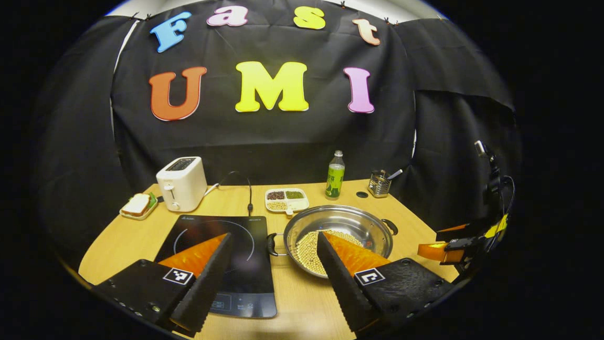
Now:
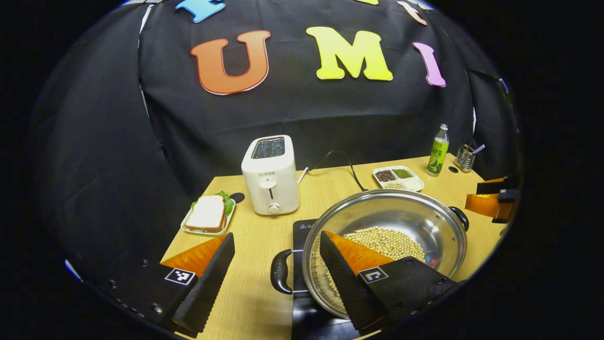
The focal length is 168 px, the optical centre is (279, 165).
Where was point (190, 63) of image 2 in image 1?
[147, 90]
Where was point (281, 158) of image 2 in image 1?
[182, 172]
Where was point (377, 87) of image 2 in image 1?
[291, 117]
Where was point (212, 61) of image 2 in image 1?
[161, 91]
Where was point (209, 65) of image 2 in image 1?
[159, 94]
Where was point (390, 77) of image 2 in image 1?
[306, 107]
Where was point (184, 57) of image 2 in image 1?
[144, 84]
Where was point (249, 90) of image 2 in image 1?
[183, 119]
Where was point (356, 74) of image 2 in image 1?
[270, 106]
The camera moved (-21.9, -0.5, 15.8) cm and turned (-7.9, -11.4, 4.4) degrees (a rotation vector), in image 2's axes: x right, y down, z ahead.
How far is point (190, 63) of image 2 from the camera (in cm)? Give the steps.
In image 1: (147, 90)
Lens distortion: too large to triangulate
Depth by eye ≈ 47.3 cm
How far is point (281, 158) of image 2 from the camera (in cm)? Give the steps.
In image 1: (182, 172)
Lens distortion: too large to triangulate
Depth by eye ≈ 34.7 cm
